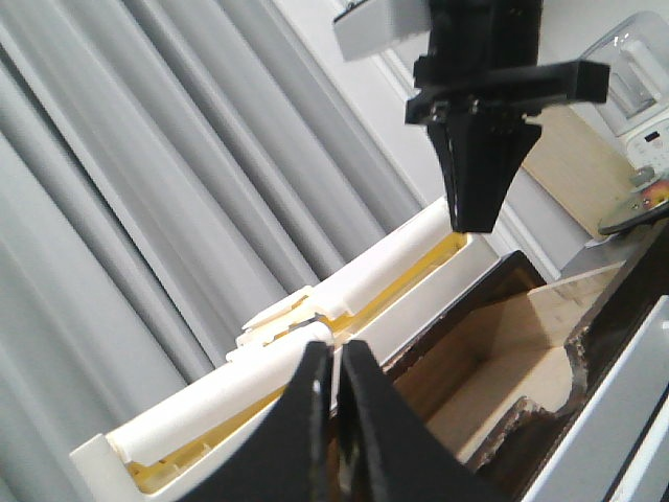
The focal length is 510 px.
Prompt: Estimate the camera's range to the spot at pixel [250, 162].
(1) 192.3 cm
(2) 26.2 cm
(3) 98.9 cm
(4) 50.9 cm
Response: (3)

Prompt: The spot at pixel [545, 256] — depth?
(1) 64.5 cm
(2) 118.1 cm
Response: (2)

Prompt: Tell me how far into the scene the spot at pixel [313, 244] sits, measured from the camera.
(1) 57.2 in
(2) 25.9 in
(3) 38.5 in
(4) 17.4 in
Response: (3)

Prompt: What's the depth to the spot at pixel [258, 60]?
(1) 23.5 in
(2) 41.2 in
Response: (2)

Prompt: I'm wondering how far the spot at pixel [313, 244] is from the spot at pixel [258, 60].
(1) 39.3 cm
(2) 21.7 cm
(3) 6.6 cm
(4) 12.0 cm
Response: (1)

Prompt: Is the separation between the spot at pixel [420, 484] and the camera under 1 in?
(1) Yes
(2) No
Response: (2)

